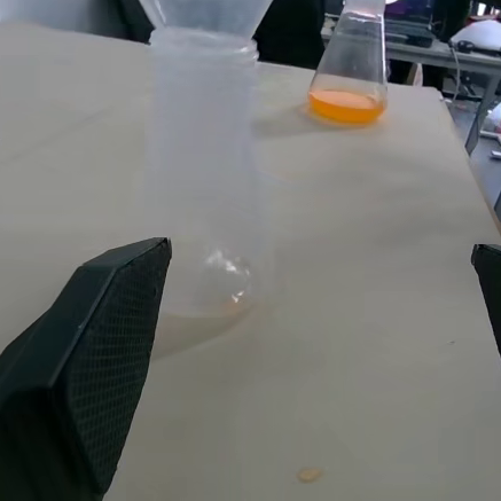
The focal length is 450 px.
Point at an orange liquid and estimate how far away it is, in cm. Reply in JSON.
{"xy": [341, 106], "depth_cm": 49.0}
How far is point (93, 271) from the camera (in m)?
0.076
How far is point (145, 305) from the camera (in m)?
0.082
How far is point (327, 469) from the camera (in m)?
0.159
